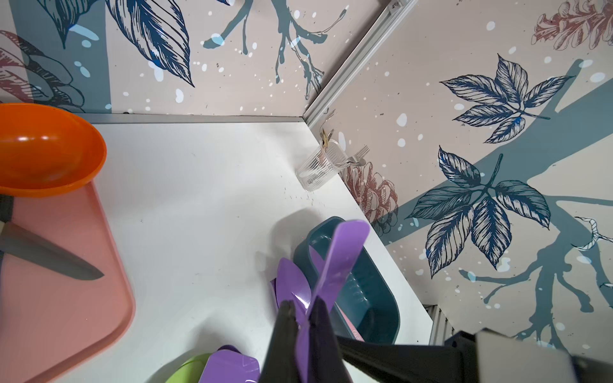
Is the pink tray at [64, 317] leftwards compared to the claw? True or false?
True.
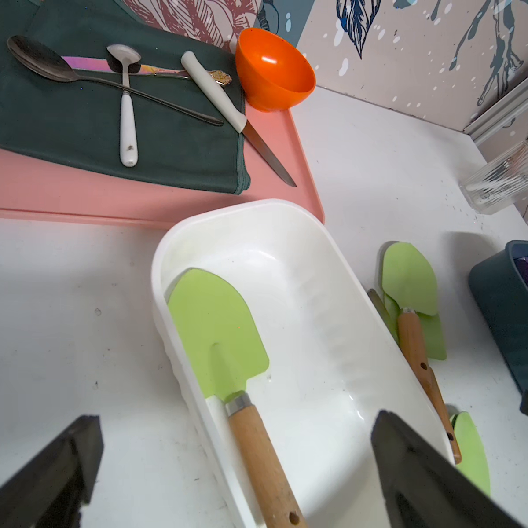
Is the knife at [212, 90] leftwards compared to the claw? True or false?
True.
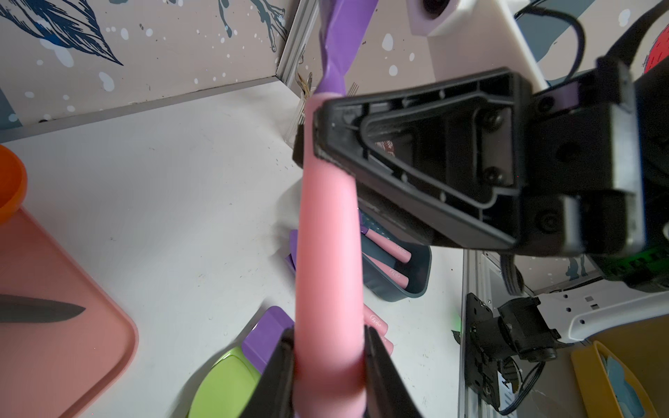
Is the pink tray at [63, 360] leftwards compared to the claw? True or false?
True.
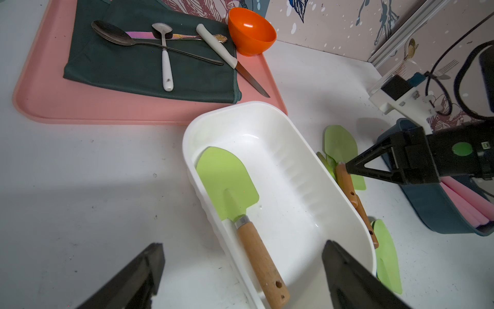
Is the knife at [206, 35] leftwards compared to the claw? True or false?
True.
